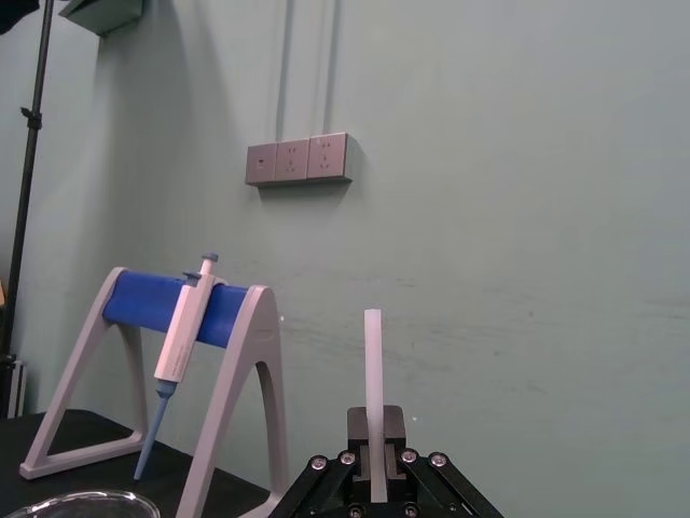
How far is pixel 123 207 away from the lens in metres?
1.277

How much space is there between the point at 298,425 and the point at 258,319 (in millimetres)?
503

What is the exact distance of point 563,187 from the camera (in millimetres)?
641

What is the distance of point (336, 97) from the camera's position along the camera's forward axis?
878mm

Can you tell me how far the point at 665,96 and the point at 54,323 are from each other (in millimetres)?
1763

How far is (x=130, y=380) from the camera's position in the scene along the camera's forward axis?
643 millimetres

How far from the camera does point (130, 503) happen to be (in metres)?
0.297

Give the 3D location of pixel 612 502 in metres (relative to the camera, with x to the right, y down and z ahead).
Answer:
(0.362, 0.325, 0.578)

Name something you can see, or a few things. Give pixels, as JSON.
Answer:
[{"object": "stirring rod", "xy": [372, 356]}]

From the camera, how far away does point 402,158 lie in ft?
2.586

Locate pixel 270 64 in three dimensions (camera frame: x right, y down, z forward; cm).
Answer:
(-18.5, -47.3, 99.0)

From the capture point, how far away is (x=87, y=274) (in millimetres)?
1364

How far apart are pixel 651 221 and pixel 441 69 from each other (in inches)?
16.75

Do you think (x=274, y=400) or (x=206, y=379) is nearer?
(x=274, y=400)

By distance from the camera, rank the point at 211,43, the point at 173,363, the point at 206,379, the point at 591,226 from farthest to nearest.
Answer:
the point at 211,43, the point at 206,379, the point at 591,226, the point at 173,363

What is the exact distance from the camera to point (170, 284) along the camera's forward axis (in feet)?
1.778

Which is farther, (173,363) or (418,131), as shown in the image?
(418,131)

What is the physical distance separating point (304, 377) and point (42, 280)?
123.5 cm
